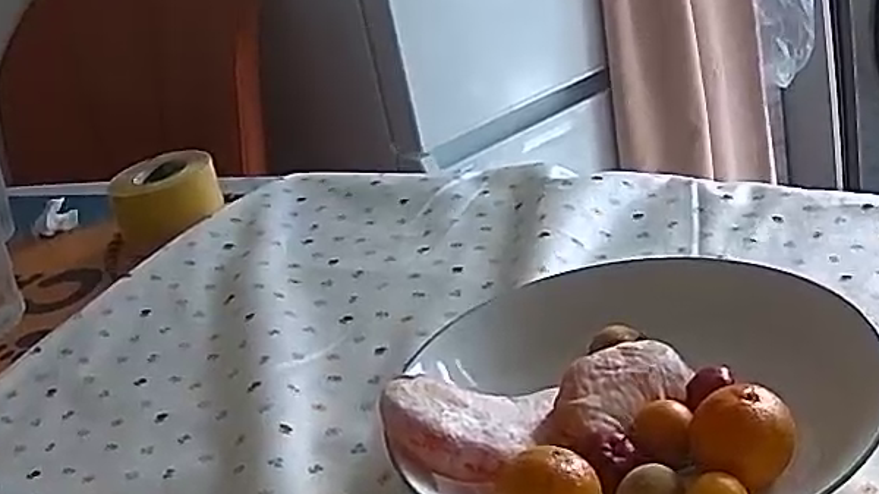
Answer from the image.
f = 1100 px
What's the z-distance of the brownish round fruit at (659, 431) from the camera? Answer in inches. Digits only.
16.8

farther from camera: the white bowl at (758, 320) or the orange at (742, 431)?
white bowl

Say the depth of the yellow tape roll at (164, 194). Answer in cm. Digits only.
74.0

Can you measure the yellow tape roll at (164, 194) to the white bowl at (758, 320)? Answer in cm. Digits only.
43.6

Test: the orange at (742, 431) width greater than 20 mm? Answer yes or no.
Yes

